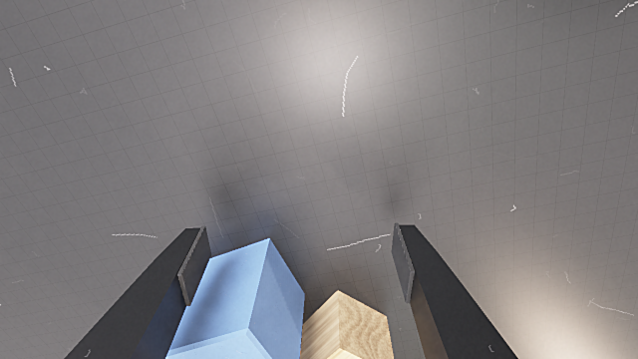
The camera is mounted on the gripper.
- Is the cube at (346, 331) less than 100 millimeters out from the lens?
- no
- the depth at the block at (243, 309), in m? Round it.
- 0.13 meters
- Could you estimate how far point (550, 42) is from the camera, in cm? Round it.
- 13 centimeters
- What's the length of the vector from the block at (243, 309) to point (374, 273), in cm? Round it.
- 8 centimeters
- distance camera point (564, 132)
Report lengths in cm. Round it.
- 14 centimeters
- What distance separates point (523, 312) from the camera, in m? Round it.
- 0.19 meters
